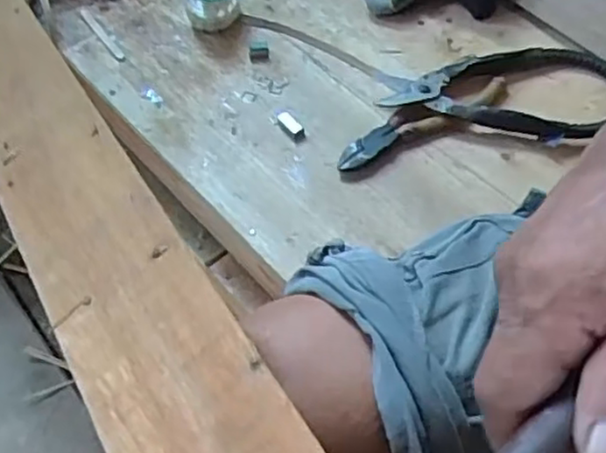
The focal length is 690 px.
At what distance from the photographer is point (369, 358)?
31.0cm

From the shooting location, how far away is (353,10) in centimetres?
66.3

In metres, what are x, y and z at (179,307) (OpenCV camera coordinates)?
(-0.058, 0.038, 0.330)

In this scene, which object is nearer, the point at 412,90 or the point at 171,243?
the point at 171,243

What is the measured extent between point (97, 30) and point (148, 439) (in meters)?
0.48

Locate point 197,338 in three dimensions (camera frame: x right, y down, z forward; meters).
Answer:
(-0.048, 0.051, 0.318)

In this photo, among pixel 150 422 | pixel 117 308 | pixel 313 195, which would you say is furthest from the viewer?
pixel 313 195

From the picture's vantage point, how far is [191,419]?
29.8 cm

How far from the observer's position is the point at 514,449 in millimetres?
198

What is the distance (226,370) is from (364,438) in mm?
67

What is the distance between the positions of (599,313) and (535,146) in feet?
1.33

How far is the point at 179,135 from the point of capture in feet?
1.96

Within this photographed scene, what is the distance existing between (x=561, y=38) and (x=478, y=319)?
0.40m

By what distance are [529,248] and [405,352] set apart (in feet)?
0.37

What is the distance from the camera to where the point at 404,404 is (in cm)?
29.7

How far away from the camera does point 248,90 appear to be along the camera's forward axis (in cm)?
62.3

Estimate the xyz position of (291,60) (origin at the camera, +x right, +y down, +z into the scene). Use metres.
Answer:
(-0.011, -0.152, 0.635)

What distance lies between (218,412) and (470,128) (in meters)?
0.37

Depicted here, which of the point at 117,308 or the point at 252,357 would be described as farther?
the point at 117,308

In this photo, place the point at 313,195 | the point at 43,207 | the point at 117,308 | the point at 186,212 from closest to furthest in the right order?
the point at 117,308, the point at 43,207, the point at 313,195, the point at 186,212

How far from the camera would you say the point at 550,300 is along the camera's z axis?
0.20 metres

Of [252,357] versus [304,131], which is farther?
[304,131]

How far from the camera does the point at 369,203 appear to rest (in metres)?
0.55
